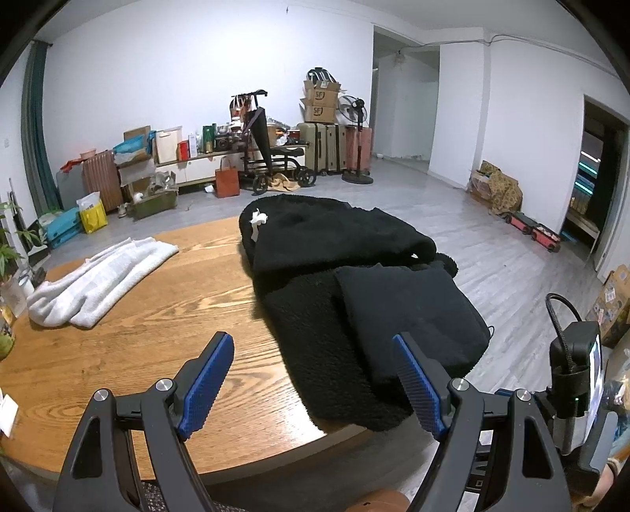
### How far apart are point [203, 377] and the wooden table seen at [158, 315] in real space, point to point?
0.43 m

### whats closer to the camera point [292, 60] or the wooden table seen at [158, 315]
the wooden table seen at [158, 315]

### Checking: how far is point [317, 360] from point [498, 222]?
2.79 m

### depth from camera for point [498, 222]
2.08 m

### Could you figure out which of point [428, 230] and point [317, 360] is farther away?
point [428, 230]

